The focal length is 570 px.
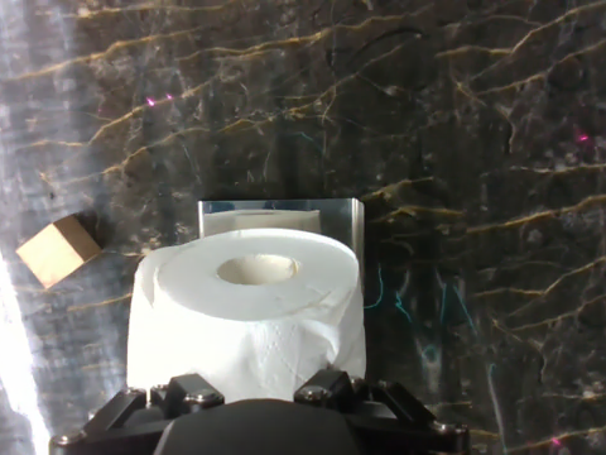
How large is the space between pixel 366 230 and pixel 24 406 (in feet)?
0.843

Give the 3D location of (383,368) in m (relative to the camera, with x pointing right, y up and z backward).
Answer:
(0.052, -0.092, -0.377)

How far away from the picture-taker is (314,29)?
33.7 cm

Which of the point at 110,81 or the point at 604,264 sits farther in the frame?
the point at 604,264

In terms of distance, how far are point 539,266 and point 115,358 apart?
10.95 inches

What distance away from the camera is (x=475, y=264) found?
36.5 centimetres

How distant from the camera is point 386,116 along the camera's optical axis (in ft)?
1.138

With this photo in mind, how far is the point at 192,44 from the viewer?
1.104ft

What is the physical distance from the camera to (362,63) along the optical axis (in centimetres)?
34.1

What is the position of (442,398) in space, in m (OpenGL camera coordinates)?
(0.091, -0.112, -0.382)

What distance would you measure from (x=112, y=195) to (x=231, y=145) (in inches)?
3.20

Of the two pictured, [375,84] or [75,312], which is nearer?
[375,84]

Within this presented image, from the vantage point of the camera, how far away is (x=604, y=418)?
0.386m

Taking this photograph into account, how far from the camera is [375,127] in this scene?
34.8 cm

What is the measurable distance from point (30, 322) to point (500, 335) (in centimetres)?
30.4

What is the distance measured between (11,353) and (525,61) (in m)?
0.371

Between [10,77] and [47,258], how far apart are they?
0.113 metres

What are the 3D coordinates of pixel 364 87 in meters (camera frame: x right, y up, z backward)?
(0.036, 0.083, -0.343)

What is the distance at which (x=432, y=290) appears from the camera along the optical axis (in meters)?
0.368

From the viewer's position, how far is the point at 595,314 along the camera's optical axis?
373mm
